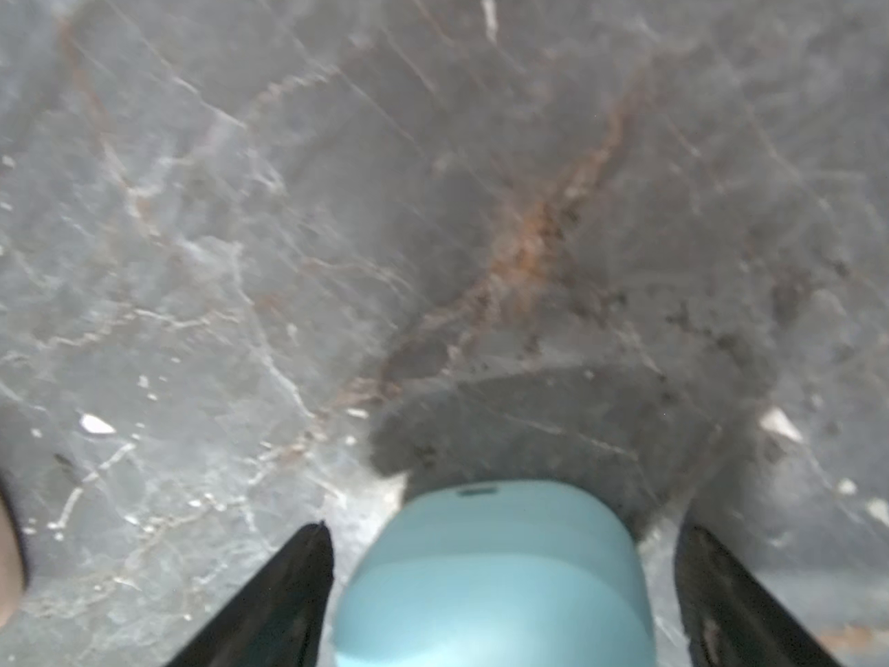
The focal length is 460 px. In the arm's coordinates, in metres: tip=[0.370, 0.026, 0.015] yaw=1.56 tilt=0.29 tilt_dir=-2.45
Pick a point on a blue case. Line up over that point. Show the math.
Blue case: pixel (492, 585)
Where the gripper would land: (514, 548)
Error right in the image ≈ -0.001 m
Error up in the image ≈ 0.009 m, after correcting for the viewing angle (in raw pixels, the point is below the landing spot)
Image right, in the arm's axes = (cos(yaw), sin(yaw)) = (cos(1.56), sin(1.56)) = (0.011, 1.000)
Image up, in the arm's axes = (-sin(yaw), cos(yaw)) = (-1.000, 0.011)
Move = error right · image right + error up · image up = -0.001 · (0.011, 1.000) + 0.009 · (-1.000, 0.011) = (-0.009, -0.001) m
New position = tip + move = (0.370, 0.026) + (-0.009, -0.001) = (0.361, 0.025) m
Distance to move = √((-0.009)² + (-0.001)²) = 0.009 m
Already lined up (within 0.02 m)? 0.009 < 0.02, so yes
